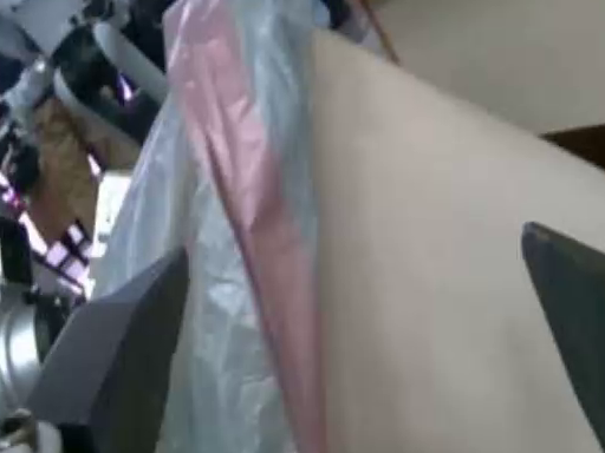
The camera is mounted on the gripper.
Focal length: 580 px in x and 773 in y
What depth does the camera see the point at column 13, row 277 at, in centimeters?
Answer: 40.8 centimeters.
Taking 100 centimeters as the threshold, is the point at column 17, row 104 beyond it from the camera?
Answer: Yes.
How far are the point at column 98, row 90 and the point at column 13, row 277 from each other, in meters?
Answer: 1.675 meters.
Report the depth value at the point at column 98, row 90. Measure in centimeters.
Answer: 196.2 centimeters.
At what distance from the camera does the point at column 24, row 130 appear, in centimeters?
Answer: 189.0 centimeters.
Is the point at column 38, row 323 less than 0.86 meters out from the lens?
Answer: Yes.
